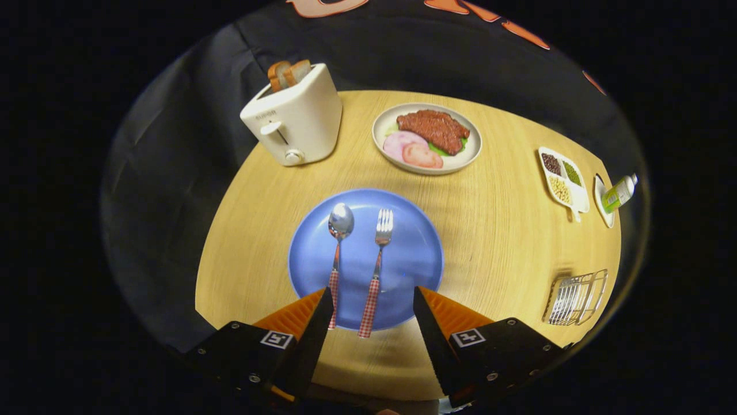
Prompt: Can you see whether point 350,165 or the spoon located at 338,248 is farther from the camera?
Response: point 350,165

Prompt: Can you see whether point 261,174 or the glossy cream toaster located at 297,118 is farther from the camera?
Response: point 261,174

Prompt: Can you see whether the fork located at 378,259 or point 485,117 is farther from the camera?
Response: point 485,117

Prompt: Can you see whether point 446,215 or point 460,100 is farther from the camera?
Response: point 460,100

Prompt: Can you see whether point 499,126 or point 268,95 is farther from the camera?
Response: point 499,126

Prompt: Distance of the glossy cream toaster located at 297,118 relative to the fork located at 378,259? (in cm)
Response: approximately 26 cm

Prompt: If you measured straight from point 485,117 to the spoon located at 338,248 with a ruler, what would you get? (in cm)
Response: approximately 47 cm

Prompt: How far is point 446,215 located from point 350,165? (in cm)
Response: approximately 19 cm

